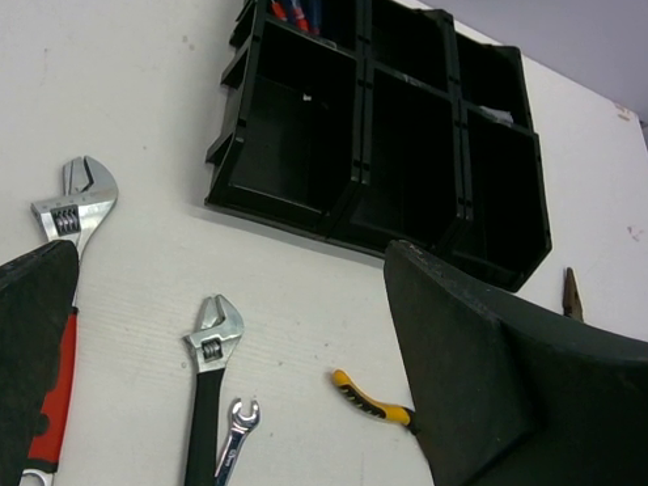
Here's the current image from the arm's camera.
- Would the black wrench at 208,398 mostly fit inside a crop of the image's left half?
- yes
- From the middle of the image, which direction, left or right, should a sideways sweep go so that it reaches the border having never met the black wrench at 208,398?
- right
